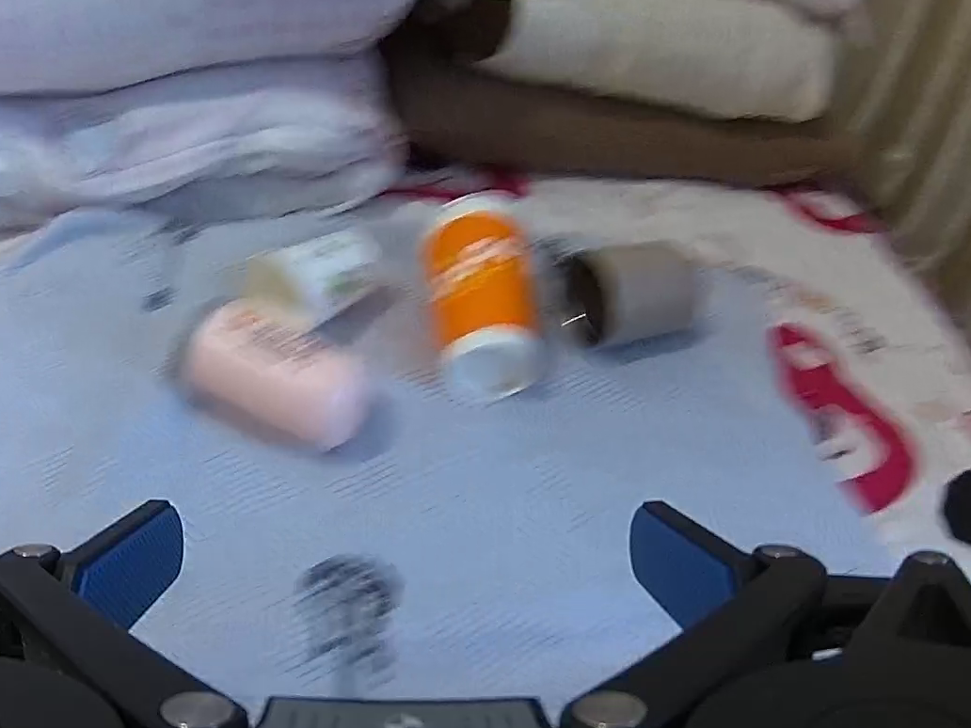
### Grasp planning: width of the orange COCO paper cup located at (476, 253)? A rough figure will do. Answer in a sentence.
I'd estimate 71 millimetres.

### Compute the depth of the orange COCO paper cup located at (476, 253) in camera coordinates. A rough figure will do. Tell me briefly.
491 millimetres or so.

